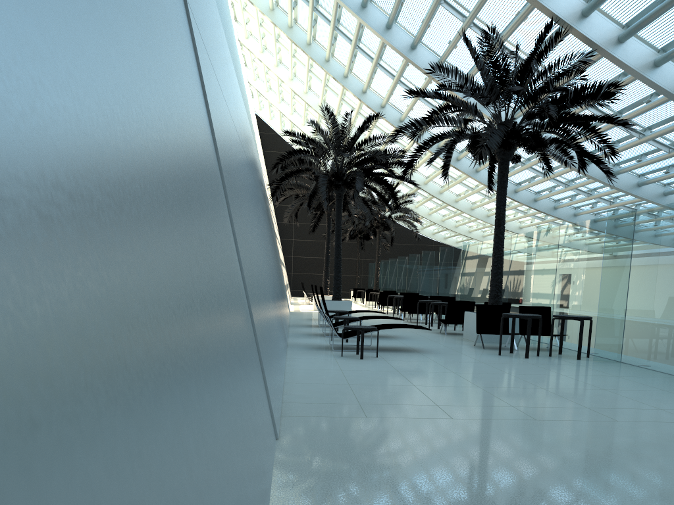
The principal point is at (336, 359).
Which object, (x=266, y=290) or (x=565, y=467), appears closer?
(x=565, y=467)

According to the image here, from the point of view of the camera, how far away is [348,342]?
11.9 metres

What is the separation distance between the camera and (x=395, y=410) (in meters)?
5.71

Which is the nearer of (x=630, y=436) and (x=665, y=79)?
(x=630, y=436)

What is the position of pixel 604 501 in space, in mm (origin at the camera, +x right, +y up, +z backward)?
(1605, -854, -3442)

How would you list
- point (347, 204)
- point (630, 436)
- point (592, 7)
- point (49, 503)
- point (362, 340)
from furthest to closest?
point (347, 204) > point (592, 7) > point (362, 340) > point (630, 436) > point (49, 503)

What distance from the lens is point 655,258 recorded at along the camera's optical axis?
30.5 feet

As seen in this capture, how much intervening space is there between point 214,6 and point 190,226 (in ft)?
25.6

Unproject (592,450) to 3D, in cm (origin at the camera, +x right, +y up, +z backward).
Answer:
(202, -72, -454)

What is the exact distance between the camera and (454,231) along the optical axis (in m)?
36.9

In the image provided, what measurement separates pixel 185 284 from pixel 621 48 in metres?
13.7

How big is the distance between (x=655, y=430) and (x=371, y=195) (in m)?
26.9

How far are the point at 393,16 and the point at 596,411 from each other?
15085 millimetres

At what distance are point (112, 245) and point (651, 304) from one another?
32.5ft

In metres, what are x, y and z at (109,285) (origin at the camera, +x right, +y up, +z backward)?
(-0.47, 0.15, -1.18)

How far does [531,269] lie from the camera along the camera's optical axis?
46.4 feet

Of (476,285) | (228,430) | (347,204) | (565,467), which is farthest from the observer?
(347,204)

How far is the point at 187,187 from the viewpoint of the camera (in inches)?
98.9

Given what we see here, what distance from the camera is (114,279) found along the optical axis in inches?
48.0

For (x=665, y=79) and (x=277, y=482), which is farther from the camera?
(x=665, y=79)

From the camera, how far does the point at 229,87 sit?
8.07m

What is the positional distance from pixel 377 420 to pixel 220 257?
2559 mm

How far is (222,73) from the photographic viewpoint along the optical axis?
6826 millimetres
